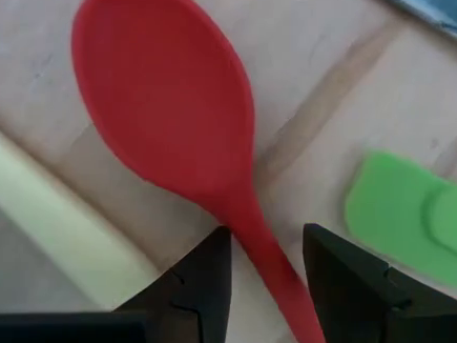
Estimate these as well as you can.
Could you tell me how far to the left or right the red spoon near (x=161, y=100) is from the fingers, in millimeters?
Maybe 31 mm left.
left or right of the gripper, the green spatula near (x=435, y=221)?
Right, I think.
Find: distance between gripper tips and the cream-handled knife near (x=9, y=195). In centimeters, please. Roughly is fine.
Estimated at 7 cm.
